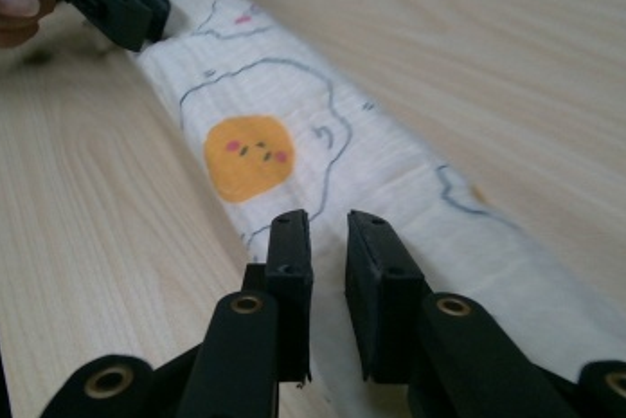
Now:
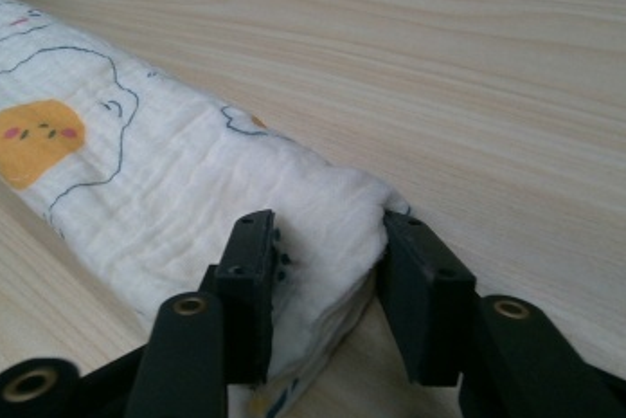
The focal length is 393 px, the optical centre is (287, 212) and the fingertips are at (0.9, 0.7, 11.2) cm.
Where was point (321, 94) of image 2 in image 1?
[556, 173]
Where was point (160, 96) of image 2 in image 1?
[374, 135]
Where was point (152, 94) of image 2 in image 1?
[365, 130]
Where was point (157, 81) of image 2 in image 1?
[373, 117]
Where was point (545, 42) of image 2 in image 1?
out of view
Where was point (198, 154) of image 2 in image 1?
[404, 217]
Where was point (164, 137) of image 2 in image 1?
[371, 185]
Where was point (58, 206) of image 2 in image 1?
[262, 231]
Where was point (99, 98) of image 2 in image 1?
[312, 122]
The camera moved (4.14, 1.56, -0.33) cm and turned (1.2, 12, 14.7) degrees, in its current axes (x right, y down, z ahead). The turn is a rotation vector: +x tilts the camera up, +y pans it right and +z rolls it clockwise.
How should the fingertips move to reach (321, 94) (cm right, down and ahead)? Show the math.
Same point in image 1: (556, 173)
Lens distortion: small
With the camera's turn undone = (556, 173) rotated by (-1.2, -12, -14.7) degrees = (434, 135)
Disparity in x = 434 - 321 = 113 px
Pixels from centre = 434 - 287 = 147 px
Depth = (focal length * move right - pixels from centre * move ahead) / disparity = (393 * 4.14 - 147 * (-0.33)) / 113 = (1627.02 - (-48.51)) / 113 = 1675.53 / 113 = 14.8 cm
Right of the camera = (x - centre x) * depth / focal length = (321 - 287) * 14.8 / 393 = 1.3 cm
Down from the camera = (y - centre y) * depth / focal length = (94 - 212) * 14.8 / 393 = -4.4 cm
From the fingertips = (right, down, depth) - fingertips = (1.3, -4.4, 14.8) - (0.9, 0.7, 11.2) = (0.4, -5.1, 3.6) cm
Between the fingers? no
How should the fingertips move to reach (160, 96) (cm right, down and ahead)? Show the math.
Same point in image 1: (374, 135)
Lens distortion: small
With the camera's turn undone = (374, 135) rotated by (-1.2, -12, -14.7) degrees = (270, 136)
Disparity in x = 270 - 160 = 110 px
Pixels from centre = 270 - 287 = -17 px
Depth = (focal length * move right - pixels from centre * move ahead) / disparity = (393 * 4.14 - (-17) * (-0.33)) / 110 = (1627.02 - 5.61) / 110 = 1621.41 / 110 = 14.7 cm
Right of the camera = (x - centre x) * depth / focal length = (160 - 287) * 14.7 / 393 = -4.8 cm
Down from the camera = (y - centre y) * depth / focal length = (96 - 212) * 14.7 / 393 = -4.3 cm
From the fingertips = (right, down, depth) - fingertips = (-4.8, -4.3, 14.7) - (0.9, 0.7, 11.2) = (-5.7, -5.0, 3.5) cm
Between the fingers? no
